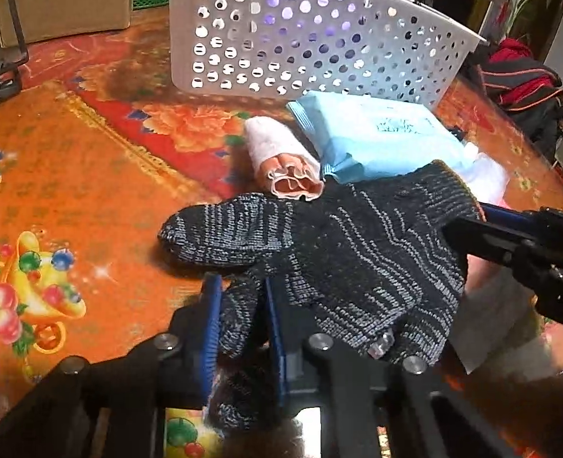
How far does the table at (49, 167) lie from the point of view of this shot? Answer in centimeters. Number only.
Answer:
15.7
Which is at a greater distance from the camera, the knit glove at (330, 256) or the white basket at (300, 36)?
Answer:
white basket
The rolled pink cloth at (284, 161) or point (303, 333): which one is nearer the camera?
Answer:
point (303, 333)
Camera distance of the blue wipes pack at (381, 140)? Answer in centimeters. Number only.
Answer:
19.6
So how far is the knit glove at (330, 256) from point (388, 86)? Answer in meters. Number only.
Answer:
0.193
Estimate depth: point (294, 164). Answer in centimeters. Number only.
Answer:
15.2
